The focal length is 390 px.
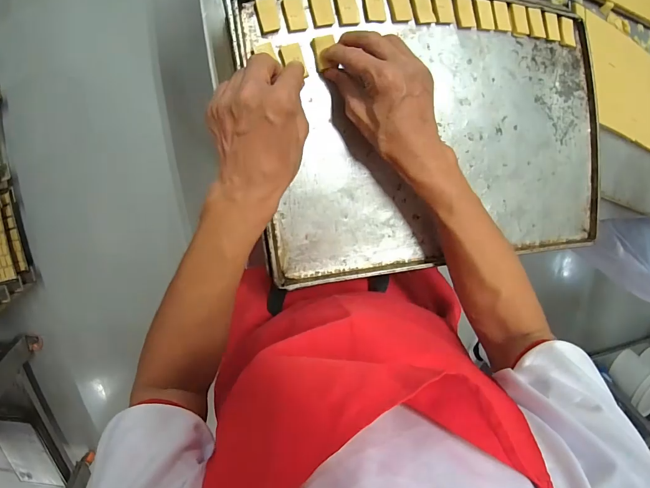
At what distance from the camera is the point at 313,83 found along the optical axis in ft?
1.218

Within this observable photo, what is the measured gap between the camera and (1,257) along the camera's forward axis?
949 mm

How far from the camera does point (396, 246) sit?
1.403ft

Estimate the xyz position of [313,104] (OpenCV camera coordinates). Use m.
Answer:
(-0.010, -0.144, 0.378)

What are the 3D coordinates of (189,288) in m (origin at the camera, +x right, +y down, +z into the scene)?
(-0.122, 0.039, 0.330)

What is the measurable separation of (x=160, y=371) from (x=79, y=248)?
3.920 feet

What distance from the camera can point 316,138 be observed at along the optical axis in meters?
0.387

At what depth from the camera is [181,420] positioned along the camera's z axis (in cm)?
26.2

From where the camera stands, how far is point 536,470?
189 mm

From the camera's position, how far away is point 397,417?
252 mm

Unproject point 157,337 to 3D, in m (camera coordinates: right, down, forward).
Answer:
(-0.157, 0.084, 0.328)

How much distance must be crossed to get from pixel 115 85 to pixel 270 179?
1.149 metres

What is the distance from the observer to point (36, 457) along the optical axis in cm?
115.5

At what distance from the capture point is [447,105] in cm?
40.2

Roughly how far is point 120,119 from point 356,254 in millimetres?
1129

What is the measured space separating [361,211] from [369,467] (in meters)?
0.270
